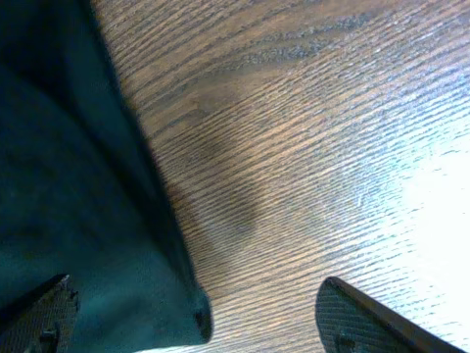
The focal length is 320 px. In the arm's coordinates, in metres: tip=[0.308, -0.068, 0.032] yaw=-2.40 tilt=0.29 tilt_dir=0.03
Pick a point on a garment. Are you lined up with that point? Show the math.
Garment: pixel (25, 195)
Spot straight below the gripper: (217, 234)
Offset right in the image ≈ -0.091 m
Offset up in the image ≈ 0.010 m
Image right, in the arm's axes = (cos(yaw), sin(yaw)) = (cos(-2.40), sin(-2.40)) = (-0.737, -0.675)
Image up, in the arm's axes = (-sin(yaw), cos(yaw)) = (0.675, -0.737)
Move = offset right * image right + offset up * image up = -0.091 * (-0.737, -0.675) + 0.010 * (0.675, -0.737) = (0.074, 0.054) m
Target = tip + move = (0.308, -0.068) + (0.074, 0.054) = (0.382, -0.014) m
Distance to move = sqrt(0.074^2 + 0.054^2) = 0.092 m
Lined up (within 0.02 m)? 0.092 >= 0.02, so no
